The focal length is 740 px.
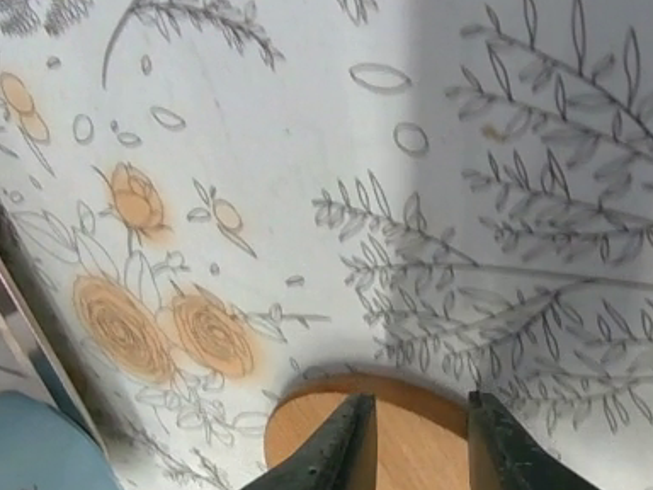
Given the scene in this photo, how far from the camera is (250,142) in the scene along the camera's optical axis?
150 mm

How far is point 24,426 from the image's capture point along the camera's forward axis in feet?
0.780

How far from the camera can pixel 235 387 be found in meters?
0.205

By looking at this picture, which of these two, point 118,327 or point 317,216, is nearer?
point 317,216

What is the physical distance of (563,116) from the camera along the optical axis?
10.8cm

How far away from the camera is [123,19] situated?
0.505 feet

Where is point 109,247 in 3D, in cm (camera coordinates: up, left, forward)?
(-0.1, 5.6, 20.3)

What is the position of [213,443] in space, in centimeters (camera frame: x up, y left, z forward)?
(-6.2, 3.5, 23.0)

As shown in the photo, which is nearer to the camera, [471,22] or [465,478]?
[471,22]

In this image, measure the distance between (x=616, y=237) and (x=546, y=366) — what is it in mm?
33

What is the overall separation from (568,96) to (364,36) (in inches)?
1.38

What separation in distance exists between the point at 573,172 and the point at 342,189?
4.7 centimetres

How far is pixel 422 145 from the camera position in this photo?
0.126 meters

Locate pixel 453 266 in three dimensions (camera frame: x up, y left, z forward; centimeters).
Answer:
(-0.4, -2.4, 13.5)

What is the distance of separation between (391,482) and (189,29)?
4.22 inches

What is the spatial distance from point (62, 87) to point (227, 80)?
52 millimetres

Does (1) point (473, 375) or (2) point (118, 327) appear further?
(2) point (118, 327)

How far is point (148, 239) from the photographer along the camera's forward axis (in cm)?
19.0

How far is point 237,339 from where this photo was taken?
19.2cm

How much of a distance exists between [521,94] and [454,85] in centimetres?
1.1

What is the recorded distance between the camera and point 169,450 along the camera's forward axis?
25.2cm

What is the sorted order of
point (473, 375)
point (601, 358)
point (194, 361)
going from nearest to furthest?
point (601, 358) < point (473, 375) < point (194, 361)

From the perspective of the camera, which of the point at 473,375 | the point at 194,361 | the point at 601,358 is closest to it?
the point at 601,358
